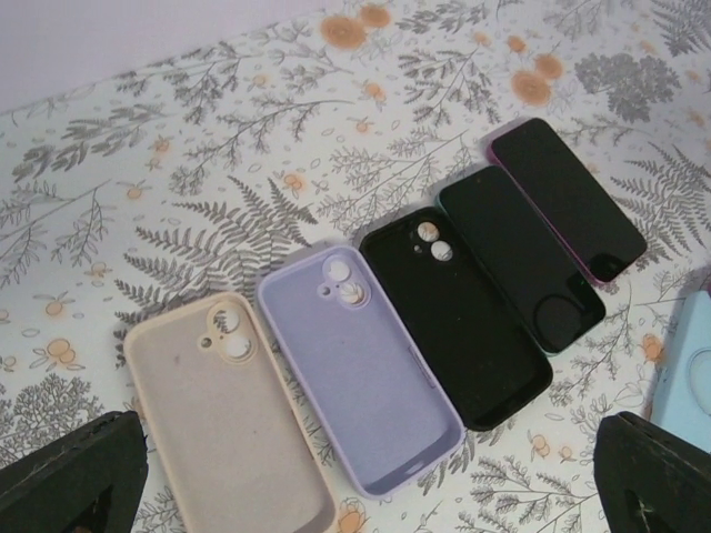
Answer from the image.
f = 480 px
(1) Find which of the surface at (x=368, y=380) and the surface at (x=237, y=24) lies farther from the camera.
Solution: The surface at (x=237, y=24)
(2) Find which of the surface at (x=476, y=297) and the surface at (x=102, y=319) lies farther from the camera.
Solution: The surface at (x=476, y=297)
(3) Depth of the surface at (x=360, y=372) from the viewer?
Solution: 307 mm
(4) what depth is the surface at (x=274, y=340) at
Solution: 305 mm
